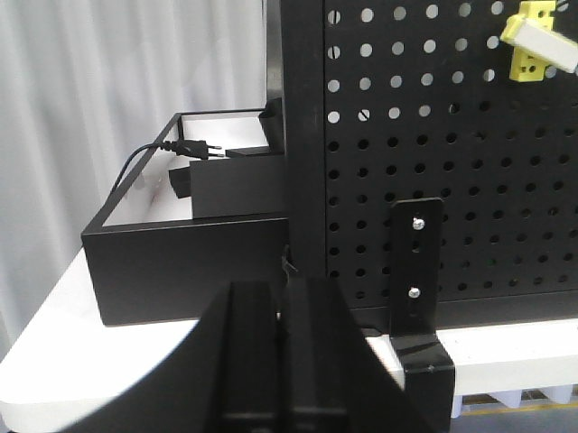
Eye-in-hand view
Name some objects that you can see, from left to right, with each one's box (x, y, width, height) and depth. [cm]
- black open box: [81, 110, 207, 216]; 29.2 cm
- black cable: [109, 140, 115, 56]; 47.9 cm
- black pegboard: [322, 0, 256, 309]; 23.0 cm
- black metal bracket: [390, 198, 65, 234]; 25.7 cm
- white plastic part: [506, 18, 72, 55]; 20.8 cm

